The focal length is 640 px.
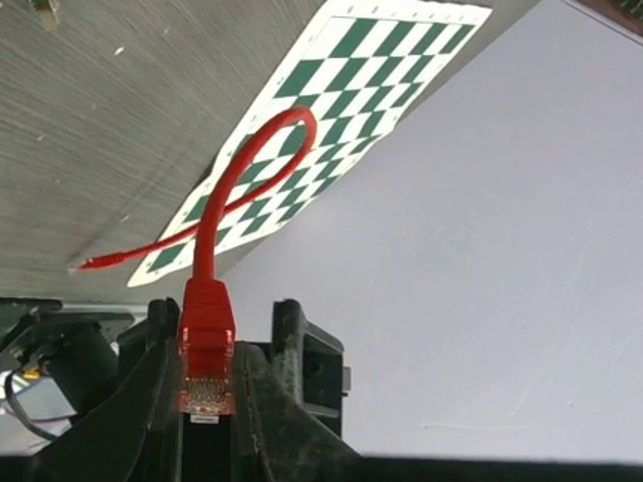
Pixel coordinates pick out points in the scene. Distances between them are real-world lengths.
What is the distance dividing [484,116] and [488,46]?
0.283ft

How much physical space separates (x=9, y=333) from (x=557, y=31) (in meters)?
0.710

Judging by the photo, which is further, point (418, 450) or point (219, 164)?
point (418, 450)

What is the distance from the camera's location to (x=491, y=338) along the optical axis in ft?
2.682

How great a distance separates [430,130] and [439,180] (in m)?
0.065

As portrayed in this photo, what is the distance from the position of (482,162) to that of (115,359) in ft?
1.663

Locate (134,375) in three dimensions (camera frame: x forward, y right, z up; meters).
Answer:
(0.110, -0.033, -0.024)

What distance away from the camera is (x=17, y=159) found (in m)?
0.324

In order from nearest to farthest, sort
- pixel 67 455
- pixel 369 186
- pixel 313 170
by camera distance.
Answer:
pixel 67 455
pixel 313 170
pixel 369 186

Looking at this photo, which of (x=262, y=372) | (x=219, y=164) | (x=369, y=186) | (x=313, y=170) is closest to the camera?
(x=262, y=372)

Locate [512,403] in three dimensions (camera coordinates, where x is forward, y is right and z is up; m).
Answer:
(0.807, 0.224, -0.196)

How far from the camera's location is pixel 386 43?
569 millimetres

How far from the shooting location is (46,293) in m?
0.487

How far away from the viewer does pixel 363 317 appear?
2.764 feet

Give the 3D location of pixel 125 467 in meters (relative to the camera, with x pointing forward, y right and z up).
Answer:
(0.070, -0.022, -0.026)

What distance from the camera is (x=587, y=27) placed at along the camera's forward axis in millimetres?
830

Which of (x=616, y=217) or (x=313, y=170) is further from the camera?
(x=616, y=217)

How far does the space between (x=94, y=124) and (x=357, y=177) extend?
1.744ft

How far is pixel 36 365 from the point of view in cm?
56.1

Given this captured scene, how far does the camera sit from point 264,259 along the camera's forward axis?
867 mm

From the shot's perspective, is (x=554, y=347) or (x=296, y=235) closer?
(x=554, y=347)

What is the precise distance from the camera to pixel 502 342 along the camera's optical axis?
0.815 m

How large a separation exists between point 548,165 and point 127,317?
20.71 inches
